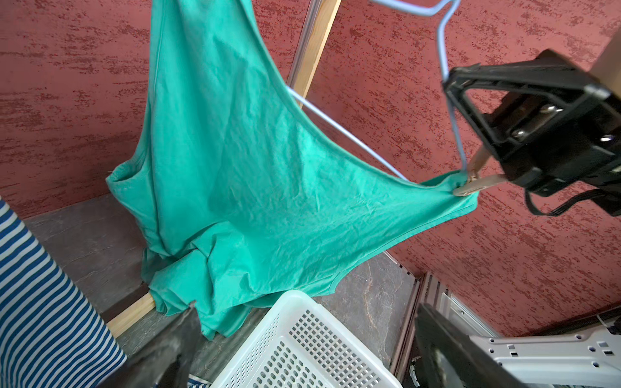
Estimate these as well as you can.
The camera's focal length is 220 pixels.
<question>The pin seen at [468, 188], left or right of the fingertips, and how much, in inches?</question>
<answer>7 in right.</answer>
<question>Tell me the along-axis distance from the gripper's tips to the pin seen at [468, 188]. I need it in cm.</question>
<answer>About 14 cm.</answer>
